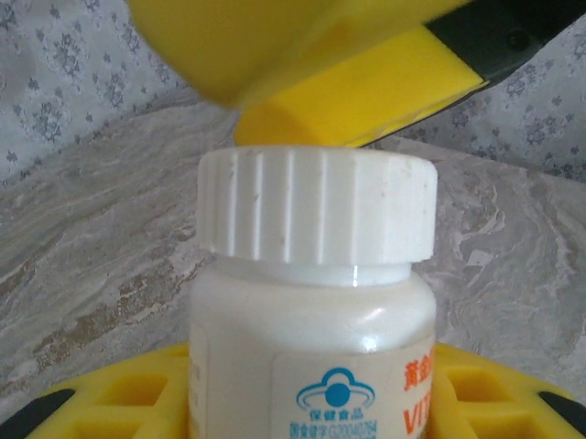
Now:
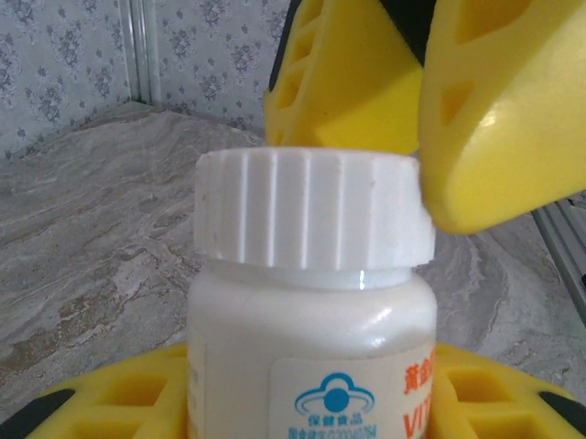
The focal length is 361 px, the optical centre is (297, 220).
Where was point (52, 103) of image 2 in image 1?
[116, 89]
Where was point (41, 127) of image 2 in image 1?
[107, 112]
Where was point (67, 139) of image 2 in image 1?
[129, 123]
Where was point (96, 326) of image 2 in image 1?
[153, 304]
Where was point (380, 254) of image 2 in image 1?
moved
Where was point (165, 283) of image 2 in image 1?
hidden
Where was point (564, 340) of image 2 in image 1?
out of view
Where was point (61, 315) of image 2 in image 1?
[121, 292]
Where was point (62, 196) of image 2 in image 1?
[124, 177]
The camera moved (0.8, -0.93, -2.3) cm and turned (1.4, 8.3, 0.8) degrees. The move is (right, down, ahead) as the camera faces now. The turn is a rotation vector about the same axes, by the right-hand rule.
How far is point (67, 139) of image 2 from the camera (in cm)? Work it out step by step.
Same point in image 1: (129, 123)
Lens distortion: small
With the camera's turn undone = (129, 123) rotated by (-1.4, -8.3, -0.8) degrees = (60, 128)
Parallax in y = 128 - 139 = -11 px
Pixels from centre = 128 - 220 = -92 px
Depth = (focal length * move down - pixels from centre * move ahead) / parallax = (361 * (-0.93) - (-92) * (-2.3)) / (-11) = (-335.73 - 211.6) / (-11) = -547.33 / (-11) = 49.8 cm
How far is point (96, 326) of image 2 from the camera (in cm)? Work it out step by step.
Same point in image 1: (153, 304)
Lens distortion: small
With the camera's turn undone = (153, 304) rotated by (-1.4, -8.3, -0.8) degrees = (88, 322)
Parallax in x = 88 - 96 = -8 px, too small to triangulate
Estimated depth: about 29.8 cm
